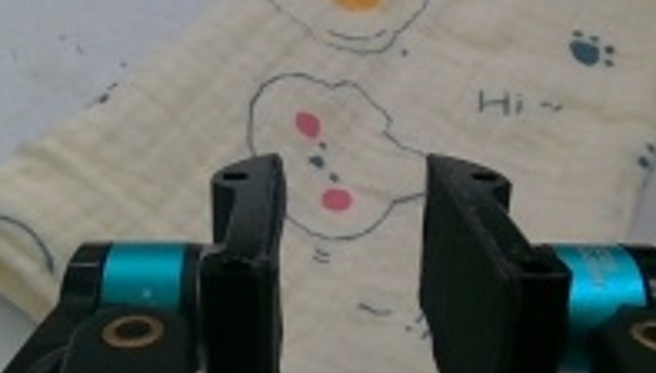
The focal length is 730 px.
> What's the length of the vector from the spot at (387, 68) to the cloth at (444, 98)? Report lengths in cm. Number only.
2.2
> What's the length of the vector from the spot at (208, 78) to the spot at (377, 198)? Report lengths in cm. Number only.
5.8
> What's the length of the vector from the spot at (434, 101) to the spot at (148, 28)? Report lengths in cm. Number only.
9.9
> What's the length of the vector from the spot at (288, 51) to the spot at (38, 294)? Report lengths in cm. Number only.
10.6
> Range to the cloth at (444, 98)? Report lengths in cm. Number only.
23.4
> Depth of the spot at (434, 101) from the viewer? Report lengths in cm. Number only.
23.3
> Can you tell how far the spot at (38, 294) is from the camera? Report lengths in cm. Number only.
15.5
